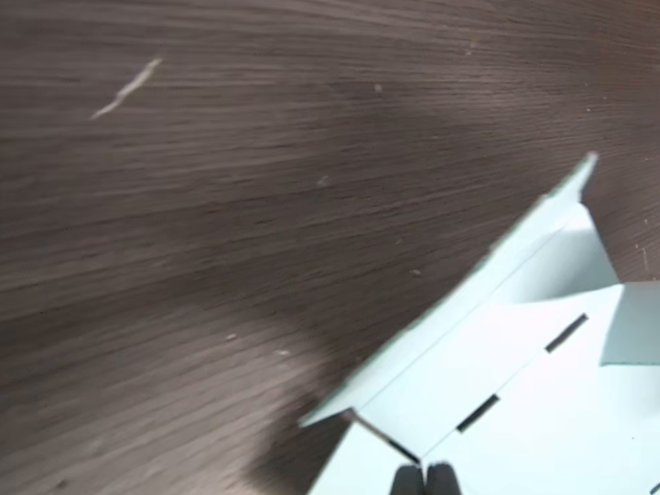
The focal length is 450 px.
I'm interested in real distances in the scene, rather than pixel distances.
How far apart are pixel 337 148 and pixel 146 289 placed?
0.07 meters

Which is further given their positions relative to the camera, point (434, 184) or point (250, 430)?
point (434, 184)

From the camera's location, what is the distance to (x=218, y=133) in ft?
0.48

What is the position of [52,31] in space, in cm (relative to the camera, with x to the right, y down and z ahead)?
(-6.8, -5.1, 12.9)

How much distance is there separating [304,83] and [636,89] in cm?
24.7

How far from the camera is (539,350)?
0.16m

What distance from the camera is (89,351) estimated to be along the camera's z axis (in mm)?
134

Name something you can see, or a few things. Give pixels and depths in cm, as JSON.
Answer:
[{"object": "paper box", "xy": [527, 460], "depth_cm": 18.1}]

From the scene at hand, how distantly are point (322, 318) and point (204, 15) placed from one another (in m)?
0.10

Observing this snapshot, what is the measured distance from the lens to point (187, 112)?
0.471 ft

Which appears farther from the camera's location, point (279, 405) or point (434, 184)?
point (434, 184)

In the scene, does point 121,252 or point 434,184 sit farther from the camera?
point 434,184

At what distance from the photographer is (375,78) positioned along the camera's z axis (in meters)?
0.17

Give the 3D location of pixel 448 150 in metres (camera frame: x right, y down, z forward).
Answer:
(0.053, -0.040, 0.192)

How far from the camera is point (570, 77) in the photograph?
0.769 feet

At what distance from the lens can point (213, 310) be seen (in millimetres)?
148

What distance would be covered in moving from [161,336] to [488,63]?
172 millimetres

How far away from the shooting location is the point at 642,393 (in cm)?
18.1
